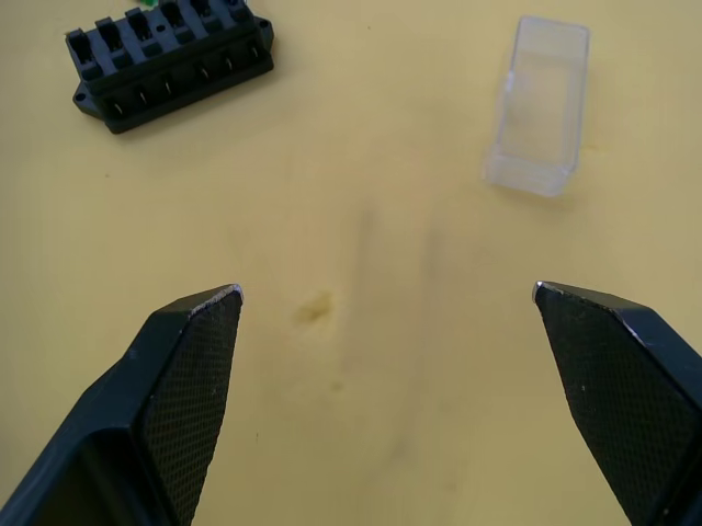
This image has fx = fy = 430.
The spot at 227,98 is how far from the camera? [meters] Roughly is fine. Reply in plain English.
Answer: The distance between the lens and the spot at 227,98 is 0.23 m.
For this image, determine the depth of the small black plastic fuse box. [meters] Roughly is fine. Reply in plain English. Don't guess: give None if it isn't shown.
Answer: Relative to the camera, the small black plastic fuse box sits at a depth of 0.21 m.
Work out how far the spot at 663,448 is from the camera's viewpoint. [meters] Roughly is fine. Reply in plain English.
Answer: The spot at 663,448 has a depth from the camera of 0.06 m.
